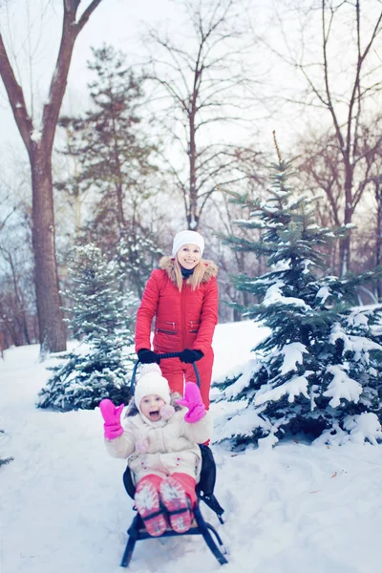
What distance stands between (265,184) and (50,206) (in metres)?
7.59

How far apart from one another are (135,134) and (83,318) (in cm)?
1348

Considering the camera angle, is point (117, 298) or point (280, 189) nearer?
point (280, 189)

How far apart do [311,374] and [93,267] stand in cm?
393

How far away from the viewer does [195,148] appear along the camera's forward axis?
1583 cm

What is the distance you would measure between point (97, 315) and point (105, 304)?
22cm

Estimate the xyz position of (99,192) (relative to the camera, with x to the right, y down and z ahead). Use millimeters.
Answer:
(-4080, -4208, 19078)

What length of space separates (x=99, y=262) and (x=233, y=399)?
3.35 metres

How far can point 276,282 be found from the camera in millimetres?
4410

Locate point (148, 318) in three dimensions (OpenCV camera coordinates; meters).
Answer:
(-0.37, 0.28, 3.68)

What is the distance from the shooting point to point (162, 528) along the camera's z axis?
7.79 feet

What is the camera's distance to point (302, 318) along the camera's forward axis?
13.3 ft

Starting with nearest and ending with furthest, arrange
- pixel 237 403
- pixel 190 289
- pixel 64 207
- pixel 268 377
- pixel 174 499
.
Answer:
pixel 174 499 → pixel 190 289 → pixel 268 377 → pixel 237 403 → pixel 64 207

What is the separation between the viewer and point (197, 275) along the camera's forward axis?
3619mm

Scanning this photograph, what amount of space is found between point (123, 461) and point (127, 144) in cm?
1590

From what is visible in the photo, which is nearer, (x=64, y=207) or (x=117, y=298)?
(x=117, y=298)

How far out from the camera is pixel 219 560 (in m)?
2.41

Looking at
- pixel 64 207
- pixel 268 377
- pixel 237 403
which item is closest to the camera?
pixel 268 377

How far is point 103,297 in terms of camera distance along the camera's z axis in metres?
6.65

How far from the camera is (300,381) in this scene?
3846 mm

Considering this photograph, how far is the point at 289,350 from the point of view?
404cm

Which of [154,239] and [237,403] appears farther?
[154,239]

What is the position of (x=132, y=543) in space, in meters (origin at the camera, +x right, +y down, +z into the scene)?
(-0.34, 1.48, 2.46)
